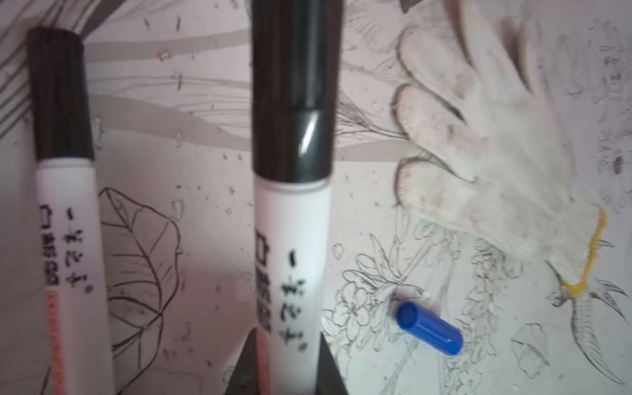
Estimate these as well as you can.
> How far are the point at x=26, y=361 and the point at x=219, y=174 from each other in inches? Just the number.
2.9
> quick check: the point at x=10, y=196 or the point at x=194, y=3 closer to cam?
point at x=10, y=196
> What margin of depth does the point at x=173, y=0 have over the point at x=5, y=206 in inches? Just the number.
0.9
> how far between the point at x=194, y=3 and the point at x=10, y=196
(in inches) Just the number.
3.3
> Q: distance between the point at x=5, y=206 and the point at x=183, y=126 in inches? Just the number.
2.1
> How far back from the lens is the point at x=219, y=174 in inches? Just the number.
4.0
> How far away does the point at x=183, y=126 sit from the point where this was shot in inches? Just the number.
3.8
